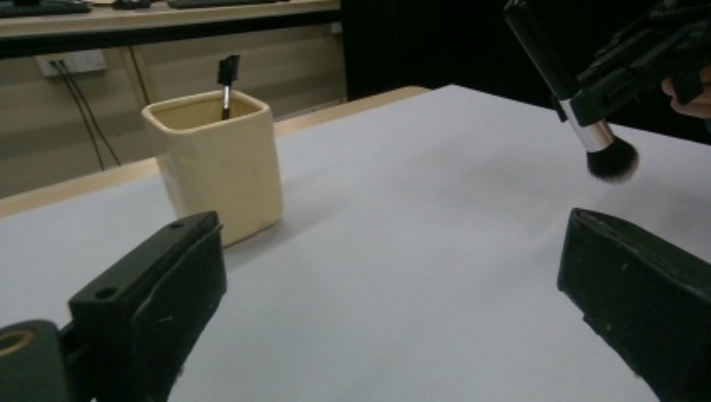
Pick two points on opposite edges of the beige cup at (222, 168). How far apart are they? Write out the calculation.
True span ≈ 12.9 cm
Edge pixels: (200, 94), (244, 237)
Span in pixels = √((244 - 200)² + (237 - 94)²) = 150 px
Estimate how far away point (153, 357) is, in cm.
6.3
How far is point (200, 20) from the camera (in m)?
1.02
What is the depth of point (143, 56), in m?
1.28
